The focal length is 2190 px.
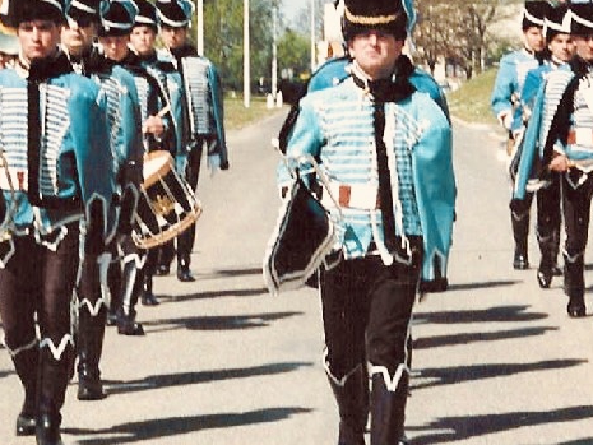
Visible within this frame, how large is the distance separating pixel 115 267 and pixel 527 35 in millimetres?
5911

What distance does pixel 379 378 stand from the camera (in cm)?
825

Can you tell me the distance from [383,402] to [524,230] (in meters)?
9.40

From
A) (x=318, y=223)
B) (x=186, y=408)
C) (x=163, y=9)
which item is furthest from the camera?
(x=163, y=9)

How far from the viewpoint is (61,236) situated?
921 cm

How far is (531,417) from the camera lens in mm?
10091

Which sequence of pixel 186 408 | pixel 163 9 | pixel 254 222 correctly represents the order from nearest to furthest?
pixel 186 408, pixel 163 9, pixel 254 222

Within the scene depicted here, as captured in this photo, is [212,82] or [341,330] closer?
[341,330]

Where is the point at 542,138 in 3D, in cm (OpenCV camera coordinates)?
(157, -54, 1397)

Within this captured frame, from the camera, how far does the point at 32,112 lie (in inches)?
359

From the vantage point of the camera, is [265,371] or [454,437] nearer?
[454,437]

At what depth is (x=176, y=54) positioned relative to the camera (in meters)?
15.5

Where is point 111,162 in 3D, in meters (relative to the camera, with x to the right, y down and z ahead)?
(-0.80, -0.26, 9.47)

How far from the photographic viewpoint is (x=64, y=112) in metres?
9.18

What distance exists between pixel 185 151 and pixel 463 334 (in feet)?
9.08

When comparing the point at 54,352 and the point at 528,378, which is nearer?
the point at 54,352

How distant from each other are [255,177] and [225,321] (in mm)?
19113

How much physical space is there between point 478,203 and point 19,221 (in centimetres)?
1694

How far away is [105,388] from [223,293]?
4.92 meters

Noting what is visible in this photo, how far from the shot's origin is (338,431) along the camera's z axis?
31.5ft

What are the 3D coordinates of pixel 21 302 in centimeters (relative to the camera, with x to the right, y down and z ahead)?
(-116, 34, 929)

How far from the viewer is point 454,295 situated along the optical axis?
51.9 ft

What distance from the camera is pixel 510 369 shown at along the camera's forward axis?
1181cm
